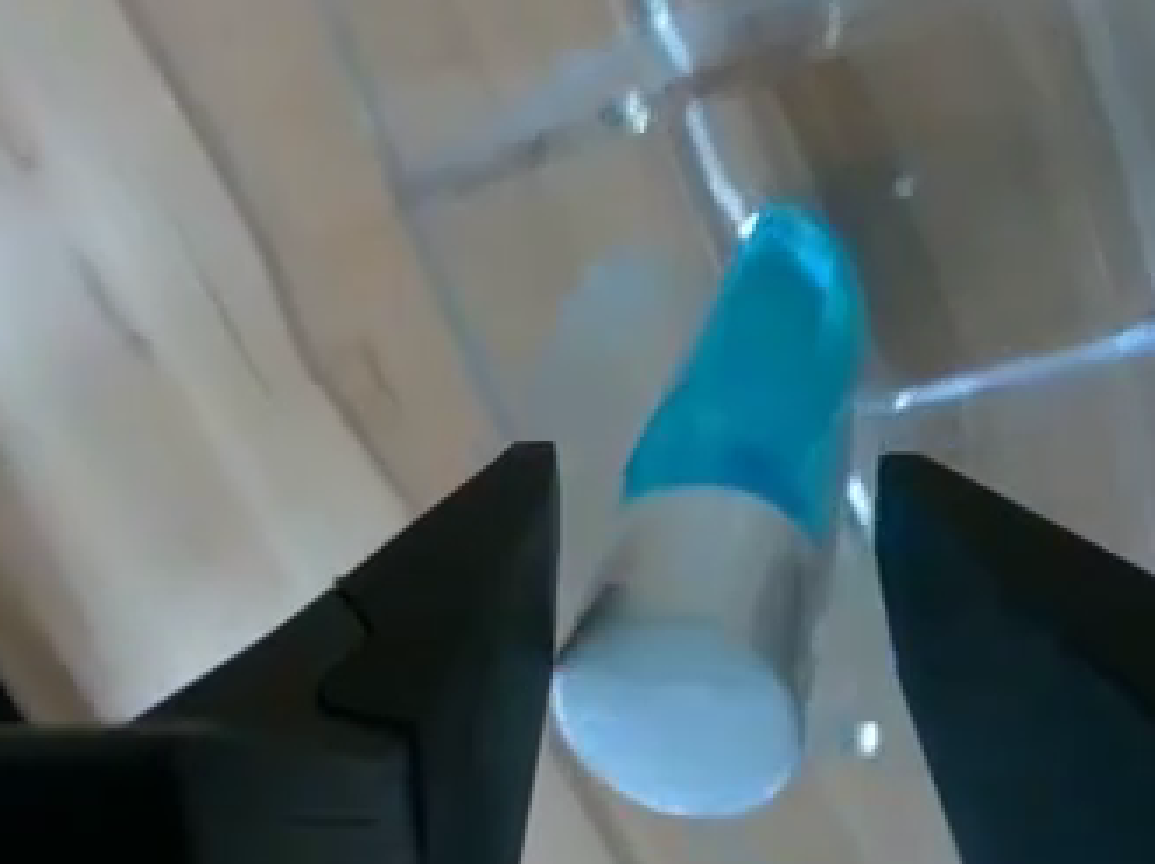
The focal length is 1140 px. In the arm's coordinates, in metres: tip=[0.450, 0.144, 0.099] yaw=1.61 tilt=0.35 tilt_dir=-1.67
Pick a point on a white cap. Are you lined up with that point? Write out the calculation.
White cap: pixel (687, 715)
Spot straight below the gripper: (719, 495)
Gap right in the image ≈ 0.006 m, after correcting for the viewing angle (in raw pixels, the point is left of the landing spot)
Gap up in the image ≈ -0.004 m
Image right, in the arm's axes = (cos(yaw), sin(yaw)) = (cos(1.61), sin(1.61)) = (-0.039, 0.999)
Image up, in the arm's axes = (-sin(yaw), cos(yaw)) = (-0.999, -0.039)
Move = gap right × image right + gap up × image up = 0.006 × (-0.039, 0.999) + (-0.004) × (-0.999, -0.039) = (0.004, 0.006) m
Goal = tip + move = (0.450, 0.144) + (0.004, 0.006) = (0.454, 0.150) m
Distance to move = √(0.004² + 0.006²) = 0.007 m
Lined up (within 0.02 m)? 0.007 < 0.02, so yes
